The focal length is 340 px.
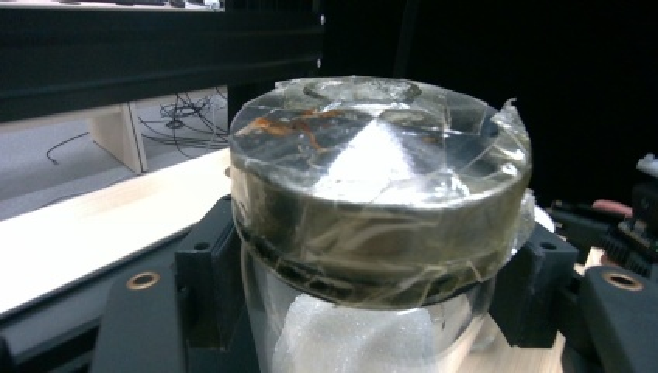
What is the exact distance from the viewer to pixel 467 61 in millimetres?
840

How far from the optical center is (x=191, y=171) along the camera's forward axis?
52.1cm

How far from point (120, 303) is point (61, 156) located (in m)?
2.200

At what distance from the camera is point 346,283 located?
0.178ft

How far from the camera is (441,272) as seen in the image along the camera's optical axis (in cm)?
5.4

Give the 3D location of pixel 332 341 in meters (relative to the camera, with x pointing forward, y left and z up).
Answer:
(0.061, -0.001, -0.028)

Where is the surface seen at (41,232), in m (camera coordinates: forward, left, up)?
(0.372, 0.320, -0.050)

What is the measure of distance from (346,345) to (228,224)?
40 mm

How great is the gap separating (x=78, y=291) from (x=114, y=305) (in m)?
0.313

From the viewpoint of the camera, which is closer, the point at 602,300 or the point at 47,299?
the point at 602,300

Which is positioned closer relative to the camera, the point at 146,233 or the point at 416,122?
the point at 416,122

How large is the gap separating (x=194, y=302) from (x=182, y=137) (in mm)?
2203

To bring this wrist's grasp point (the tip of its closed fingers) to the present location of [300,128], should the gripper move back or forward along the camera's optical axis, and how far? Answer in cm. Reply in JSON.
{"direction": "back", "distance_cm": 4.7}

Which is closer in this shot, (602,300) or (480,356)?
(602,300)

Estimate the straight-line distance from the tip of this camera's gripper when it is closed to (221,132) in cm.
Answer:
217.3

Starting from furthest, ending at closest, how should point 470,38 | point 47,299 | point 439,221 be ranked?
point 470,38, point 47,299, point 439,221

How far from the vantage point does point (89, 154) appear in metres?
1.810

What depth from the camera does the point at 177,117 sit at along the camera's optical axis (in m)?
2.165

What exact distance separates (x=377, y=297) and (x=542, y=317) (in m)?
0.049

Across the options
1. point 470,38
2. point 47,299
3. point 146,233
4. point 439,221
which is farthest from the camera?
point 470,38

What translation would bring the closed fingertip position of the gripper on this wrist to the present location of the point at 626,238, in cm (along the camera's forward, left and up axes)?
(15.6, -23.0, -3.4)

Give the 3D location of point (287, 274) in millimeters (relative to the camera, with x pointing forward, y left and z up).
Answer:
(57, 7, -15)

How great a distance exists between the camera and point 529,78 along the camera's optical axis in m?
0.759

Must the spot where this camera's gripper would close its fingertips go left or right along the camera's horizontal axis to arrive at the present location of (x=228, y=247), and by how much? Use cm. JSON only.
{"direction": "left", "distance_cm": 3.3}

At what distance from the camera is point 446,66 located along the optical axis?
2.878 feet

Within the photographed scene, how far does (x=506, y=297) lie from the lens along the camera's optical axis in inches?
3.26

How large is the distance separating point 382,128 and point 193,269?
5.0cm
